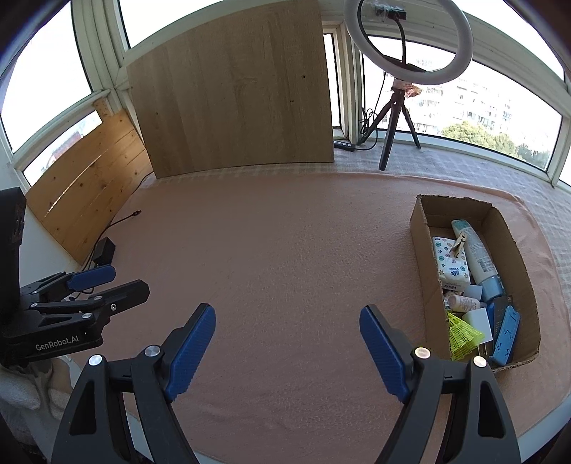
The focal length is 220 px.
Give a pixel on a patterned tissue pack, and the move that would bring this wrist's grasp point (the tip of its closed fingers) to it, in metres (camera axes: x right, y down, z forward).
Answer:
(448,266), offset (0.205, -0.013, 0.097)

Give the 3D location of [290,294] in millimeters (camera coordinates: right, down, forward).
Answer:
(5, 62, 292)

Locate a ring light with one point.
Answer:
(410, 39)

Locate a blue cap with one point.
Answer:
[492, 288]

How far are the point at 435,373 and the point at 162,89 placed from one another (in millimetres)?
697

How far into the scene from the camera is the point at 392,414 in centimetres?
17.2

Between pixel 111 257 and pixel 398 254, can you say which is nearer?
pixel 398 254

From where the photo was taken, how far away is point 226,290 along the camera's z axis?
312 millimetres

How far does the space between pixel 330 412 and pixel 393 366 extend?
7.18 inches

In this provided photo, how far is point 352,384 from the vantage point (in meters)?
0.206

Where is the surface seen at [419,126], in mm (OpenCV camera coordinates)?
(387, -355, 487)

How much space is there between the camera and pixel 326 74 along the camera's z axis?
0.343 meters

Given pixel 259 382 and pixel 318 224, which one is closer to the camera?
pixel 259 382

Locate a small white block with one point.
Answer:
(476, 319)

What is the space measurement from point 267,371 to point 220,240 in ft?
0.774

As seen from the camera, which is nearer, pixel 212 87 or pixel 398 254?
pixel 398 254

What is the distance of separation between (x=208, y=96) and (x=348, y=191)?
399mm

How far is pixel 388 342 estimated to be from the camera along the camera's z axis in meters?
0.077

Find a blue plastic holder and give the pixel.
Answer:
(507, 336)

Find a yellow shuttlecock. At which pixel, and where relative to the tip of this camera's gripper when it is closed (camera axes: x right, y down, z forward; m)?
(462, 334), offset (0.178, 0.051, 0.029)

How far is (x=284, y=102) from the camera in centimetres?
40.4

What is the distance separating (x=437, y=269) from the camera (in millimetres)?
205

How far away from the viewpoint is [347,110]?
0.469 m
